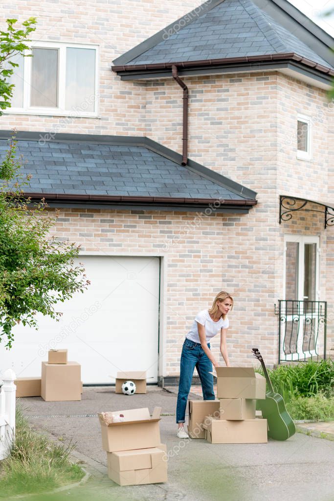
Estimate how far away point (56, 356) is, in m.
17.341
